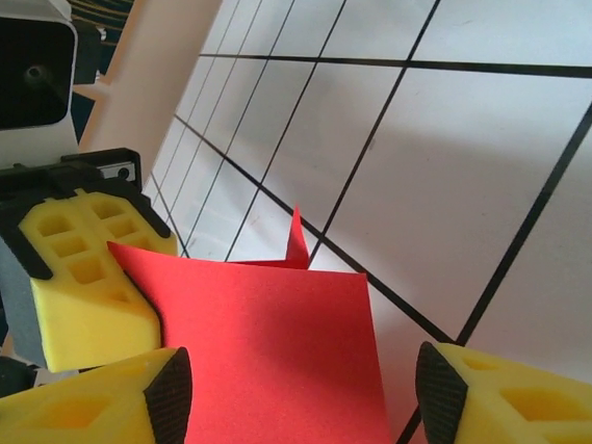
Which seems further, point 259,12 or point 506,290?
point 259,12

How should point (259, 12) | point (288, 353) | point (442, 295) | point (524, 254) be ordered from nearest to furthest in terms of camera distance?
point (288, 353) → point (524, 254) → point (442, 295) → point (259, 12)

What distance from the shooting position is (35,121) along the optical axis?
6.13 inches

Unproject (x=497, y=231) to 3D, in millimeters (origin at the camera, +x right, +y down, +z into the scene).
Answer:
(69, 3, 140)

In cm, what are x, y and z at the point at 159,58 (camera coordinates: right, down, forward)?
(-22.3, -26.7, 66.4)

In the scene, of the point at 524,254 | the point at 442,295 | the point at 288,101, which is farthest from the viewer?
the point at 288,101

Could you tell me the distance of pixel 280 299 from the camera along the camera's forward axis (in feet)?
0.331

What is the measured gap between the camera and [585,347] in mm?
110

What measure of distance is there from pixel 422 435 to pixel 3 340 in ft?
2.700

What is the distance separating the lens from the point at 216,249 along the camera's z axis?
340 mm

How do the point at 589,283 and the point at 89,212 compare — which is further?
the point at 89,212

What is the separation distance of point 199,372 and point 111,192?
81 millimetres

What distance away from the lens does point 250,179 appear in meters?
0.326

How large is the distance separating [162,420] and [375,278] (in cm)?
12.1

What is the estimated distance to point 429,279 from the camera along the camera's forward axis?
158mm

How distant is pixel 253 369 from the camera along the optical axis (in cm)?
11.1

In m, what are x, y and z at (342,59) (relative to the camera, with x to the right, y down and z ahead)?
(0.030, -0.104, 0.262)

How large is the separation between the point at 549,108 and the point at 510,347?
0.264 ft

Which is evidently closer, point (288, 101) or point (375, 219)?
point (375, 219)

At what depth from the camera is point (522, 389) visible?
0.070 meters

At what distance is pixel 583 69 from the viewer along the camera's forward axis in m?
0.132

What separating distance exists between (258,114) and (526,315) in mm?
278

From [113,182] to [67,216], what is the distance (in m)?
0.028
